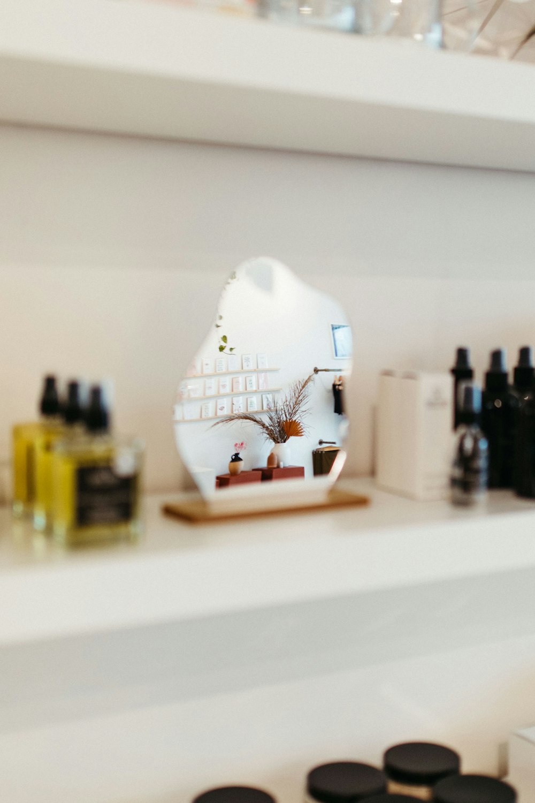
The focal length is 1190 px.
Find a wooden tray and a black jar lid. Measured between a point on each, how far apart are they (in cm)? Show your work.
Wooden tray: pixel (263, 507), depth: about 111.0 cm
Black jar lid: pixel (420, 763), depth: about 123.1 cm
Offset across the image: about 32.0 cm
Depth offset = 123.1 - 111.0 = 12.1 cm
Straight-line distance = sqrt(offset across the image^2 + depth offset^2) = sqrt(32.0^2 + 12.1^2) = 34.2 cm
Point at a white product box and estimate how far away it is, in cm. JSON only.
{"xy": [414, 433], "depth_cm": 116.7}
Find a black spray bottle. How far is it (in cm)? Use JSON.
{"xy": [499, 421], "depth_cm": 122.6}
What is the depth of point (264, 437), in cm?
114.2
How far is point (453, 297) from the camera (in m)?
1.34
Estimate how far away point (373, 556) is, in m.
1.03
